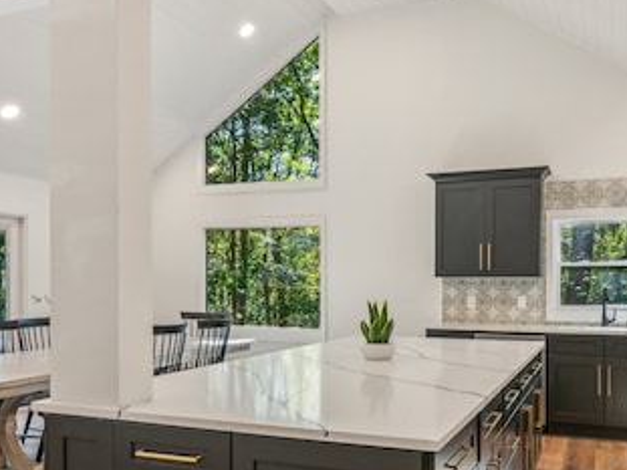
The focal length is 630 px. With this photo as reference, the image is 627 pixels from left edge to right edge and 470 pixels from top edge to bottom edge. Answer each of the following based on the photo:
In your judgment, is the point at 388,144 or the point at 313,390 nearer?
the point at 313,390

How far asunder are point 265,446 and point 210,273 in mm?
5414

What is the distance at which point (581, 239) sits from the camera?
5.50 m

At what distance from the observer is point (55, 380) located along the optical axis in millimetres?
2150

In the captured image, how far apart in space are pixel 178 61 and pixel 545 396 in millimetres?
4397

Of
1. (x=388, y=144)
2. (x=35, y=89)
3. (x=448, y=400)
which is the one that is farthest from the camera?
(x=388, y=144)

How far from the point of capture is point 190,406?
200cm

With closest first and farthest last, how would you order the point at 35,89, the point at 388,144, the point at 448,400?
the point at 448,400
the point at 35,89
the point at 388,144

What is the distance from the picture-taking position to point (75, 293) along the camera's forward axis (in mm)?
2132

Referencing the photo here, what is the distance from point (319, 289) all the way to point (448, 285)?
136cm

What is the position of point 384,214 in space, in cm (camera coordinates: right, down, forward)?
(70, -18, 622)

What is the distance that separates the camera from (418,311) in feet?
19.7

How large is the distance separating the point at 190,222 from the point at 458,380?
5144 mm

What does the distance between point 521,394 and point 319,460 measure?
1779 millimetres

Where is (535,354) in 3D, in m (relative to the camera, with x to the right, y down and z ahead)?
(1.26, 0.68, 3.45)

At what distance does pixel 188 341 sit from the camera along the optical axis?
464 centimetres

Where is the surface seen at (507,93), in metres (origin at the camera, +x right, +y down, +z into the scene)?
(1.78, -1.27, 5.80)

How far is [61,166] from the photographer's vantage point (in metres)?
2.19

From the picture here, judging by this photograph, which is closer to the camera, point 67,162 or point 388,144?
point 67,162

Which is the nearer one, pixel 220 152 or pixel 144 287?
pixel 144 287

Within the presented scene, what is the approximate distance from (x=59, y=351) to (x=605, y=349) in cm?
410

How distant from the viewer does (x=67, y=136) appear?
2188 millimetres

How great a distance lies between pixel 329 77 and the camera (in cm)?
655
